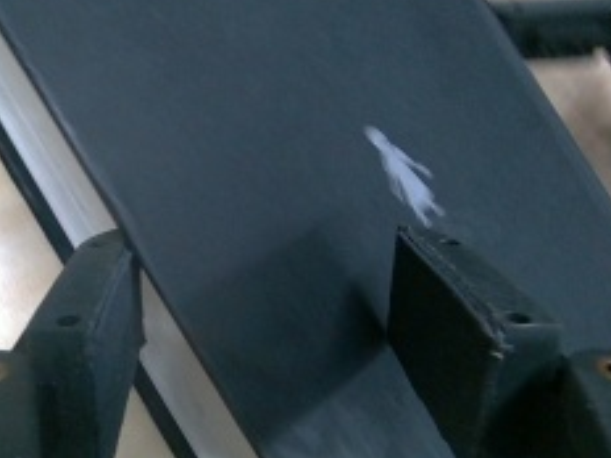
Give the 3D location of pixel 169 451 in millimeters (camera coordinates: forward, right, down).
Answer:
(120, -30, 48)

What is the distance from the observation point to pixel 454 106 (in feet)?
0.531

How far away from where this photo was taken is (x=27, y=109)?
10.3 cm

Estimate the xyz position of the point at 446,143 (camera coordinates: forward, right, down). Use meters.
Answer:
(0.151, 0.034, -0.022)

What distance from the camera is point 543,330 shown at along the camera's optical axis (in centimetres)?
7.3

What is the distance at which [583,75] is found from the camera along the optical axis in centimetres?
31.2

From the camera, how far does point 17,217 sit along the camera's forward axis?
111 millimetres

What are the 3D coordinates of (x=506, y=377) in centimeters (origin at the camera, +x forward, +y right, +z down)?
(7.4, 2.4, 1.8)

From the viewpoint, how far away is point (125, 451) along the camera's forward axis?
0.374 feet

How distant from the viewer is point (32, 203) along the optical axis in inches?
4.19

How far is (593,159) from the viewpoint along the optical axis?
289mm

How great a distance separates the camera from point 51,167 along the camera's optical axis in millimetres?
103
